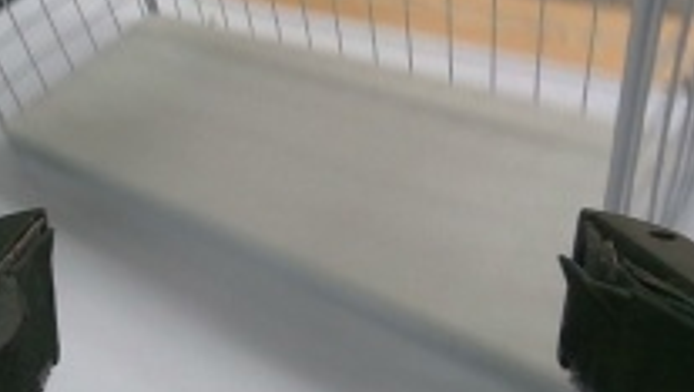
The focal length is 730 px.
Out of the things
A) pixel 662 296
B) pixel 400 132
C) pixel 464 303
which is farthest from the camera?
pixel 400 132

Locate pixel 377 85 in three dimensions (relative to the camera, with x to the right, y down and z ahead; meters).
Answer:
(0.016, -0.065, 0.439)

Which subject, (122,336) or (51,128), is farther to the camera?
(51,128)

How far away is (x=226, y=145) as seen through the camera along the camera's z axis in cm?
41.8

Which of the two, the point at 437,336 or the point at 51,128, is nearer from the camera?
the point at 437,336

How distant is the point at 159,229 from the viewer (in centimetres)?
39.8

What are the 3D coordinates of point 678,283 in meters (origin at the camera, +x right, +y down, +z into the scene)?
(0.035, 0.009, 0.084)

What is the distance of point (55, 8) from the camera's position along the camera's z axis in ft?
1.948

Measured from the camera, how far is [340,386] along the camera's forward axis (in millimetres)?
313

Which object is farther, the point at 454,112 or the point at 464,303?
the point at 454,112

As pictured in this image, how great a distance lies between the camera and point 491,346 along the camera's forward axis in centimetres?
30.4

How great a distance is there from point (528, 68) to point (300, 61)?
0.450 ft

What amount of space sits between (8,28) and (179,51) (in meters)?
0.197

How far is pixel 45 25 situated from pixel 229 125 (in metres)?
0.255

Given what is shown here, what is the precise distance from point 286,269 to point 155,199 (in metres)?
0.090

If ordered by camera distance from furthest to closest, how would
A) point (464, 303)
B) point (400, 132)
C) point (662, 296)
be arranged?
point (400, 132), point (464, 303), point (662, 296)

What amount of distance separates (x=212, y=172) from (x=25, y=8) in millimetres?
327

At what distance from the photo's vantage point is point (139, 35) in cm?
52.2

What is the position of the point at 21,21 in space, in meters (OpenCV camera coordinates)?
(-0.276, -0.149, 0.591)

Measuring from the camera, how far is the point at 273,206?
378 millimetres

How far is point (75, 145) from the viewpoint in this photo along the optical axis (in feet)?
1.442

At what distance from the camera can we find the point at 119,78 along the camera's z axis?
19.08 inches
